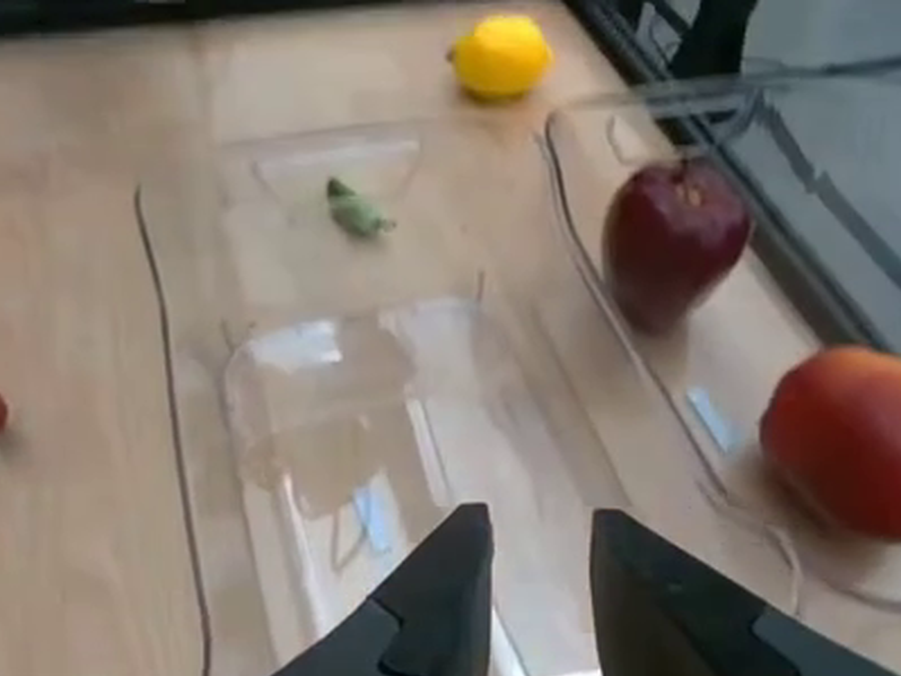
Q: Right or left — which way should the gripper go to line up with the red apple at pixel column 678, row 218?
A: Right
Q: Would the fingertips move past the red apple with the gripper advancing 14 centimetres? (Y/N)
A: N
